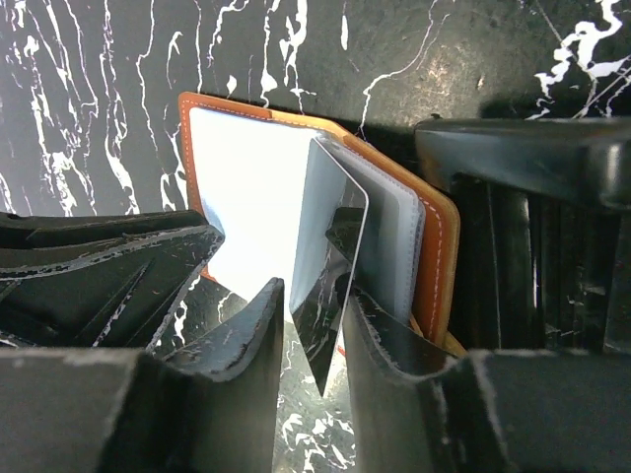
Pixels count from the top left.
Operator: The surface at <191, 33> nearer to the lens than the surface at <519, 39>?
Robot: no
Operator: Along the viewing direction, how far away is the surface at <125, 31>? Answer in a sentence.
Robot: Its depth is about 19.4 centimetres.
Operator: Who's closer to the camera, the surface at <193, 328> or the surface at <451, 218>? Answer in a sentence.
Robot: The surface at <451, 218> sits closer.
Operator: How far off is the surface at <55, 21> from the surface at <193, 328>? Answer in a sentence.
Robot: I get 20.8 centimetres.
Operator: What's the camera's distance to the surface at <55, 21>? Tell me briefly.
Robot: Maybe 22.5 centimetres.
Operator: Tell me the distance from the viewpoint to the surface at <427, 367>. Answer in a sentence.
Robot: That's 6.9 centimetres.
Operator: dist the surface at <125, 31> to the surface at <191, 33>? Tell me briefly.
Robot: About 5.0 centimetres apart.
